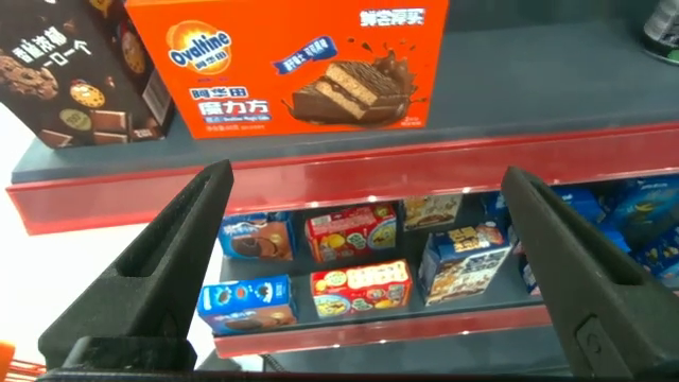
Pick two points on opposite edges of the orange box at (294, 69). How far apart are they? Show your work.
True size ≈ 16.4 cm
Edge pixels: (158, 69), (435, 69)
Size in the image = 435 − 158 = 277 px
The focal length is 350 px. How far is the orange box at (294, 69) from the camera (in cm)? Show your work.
Depth = focal length × true size ÷ size in the image = 350 × 16.4 ÷ 277 = 20.7 cm
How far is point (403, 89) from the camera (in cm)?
21.2
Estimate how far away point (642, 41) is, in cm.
29.1
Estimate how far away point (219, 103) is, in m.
0.221
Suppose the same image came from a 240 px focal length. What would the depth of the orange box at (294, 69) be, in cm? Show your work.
Depth = focal length × true size ÷ size in the image = 240 × 16.4 ÷ 277 = 14.2 cm
